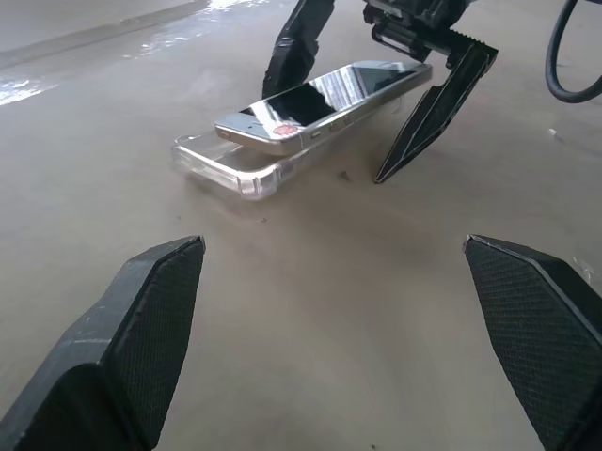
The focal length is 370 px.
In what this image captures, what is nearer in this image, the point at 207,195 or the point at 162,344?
the point at 162,344

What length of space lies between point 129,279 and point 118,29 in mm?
258

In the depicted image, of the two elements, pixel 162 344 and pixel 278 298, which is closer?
pixel 162 344

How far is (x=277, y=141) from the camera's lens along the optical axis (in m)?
0.155

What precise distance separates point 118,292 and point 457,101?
17.0 centimetres

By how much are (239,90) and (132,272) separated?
0.584 feet

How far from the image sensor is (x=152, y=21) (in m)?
0.271

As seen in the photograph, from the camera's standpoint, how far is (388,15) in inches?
7.92

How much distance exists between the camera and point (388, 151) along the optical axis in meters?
0.203

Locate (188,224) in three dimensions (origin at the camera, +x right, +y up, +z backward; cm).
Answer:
(-4.6, 0.1, -15.1)

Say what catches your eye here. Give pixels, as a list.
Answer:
- clear plastic phone case (231, 163)
- white smartphone (320, 104)

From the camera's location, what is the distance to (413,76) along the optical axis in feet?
0.670

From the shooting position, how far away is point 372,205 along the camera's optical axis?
0.173 metres

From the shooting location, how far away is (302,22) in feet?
0.653

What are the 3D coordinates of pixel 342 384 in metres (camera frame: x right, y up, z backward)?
(0.012, -0.046, -0.108)

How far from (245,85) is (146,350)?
0.643ft

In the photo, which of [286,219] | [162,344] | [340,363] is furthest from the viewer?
[286,219]

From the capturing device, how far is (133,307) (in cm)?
6.3
